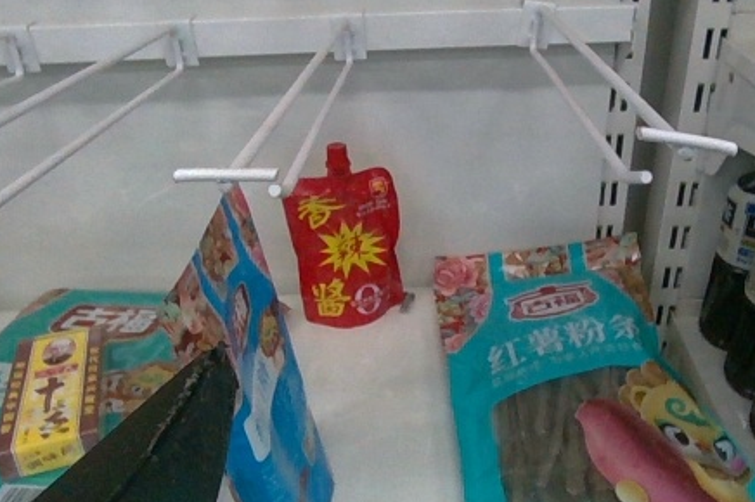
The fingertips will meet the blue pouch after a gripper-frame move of 4.5 inches to the left, 8.9 inches down and 8.9 inches forward.
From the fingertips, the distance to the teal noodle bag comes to 15.5 inches.
